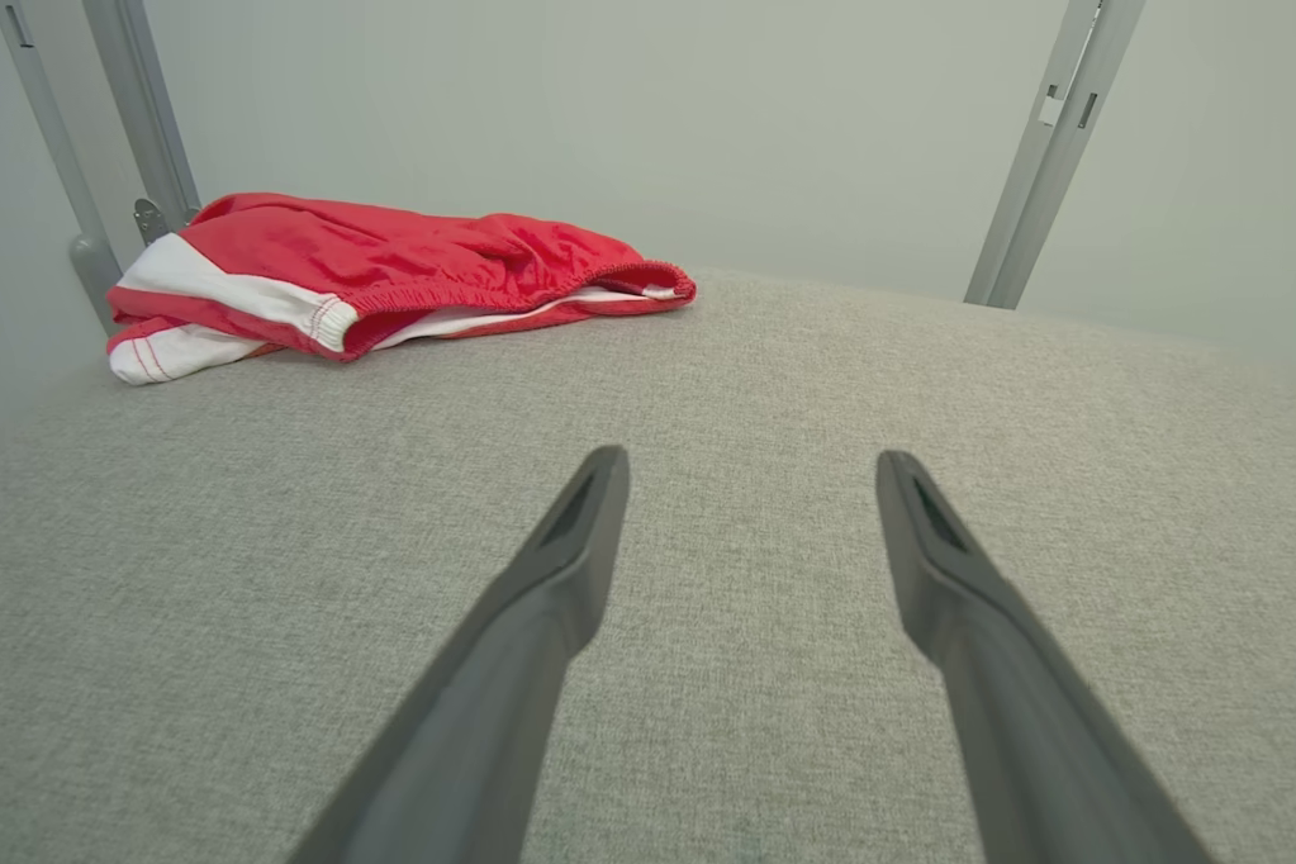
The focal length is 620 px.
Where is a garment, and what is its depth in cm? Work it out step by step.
Pixel: (332, 280)
Edge pixels: (108, 298), (617, 240)
Apparent size = sqrt((617 - 108)**2 + (298 - 240)**2) = 512 px
True size ~ 26.7 cm
Distance from the camera = focal length * true size / apparent size = 620 * 26.7 / 512 = 32.3 cm
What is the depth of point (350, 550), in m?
0.207
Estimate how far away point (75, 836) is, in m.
0.138
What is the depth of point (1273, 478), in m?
0.301
